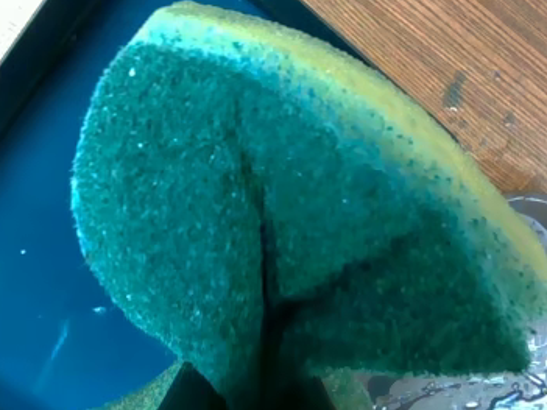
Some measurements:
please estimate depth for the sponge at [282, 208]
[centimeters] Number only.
7.0
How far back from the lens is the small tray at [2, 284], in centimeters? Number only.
25.5
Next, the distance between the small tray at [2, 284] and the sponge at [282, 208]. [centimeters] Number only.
23.5
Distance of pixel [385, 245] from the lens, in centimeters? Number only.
6.8
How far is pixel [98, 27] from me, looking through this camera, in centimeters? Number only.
22.7
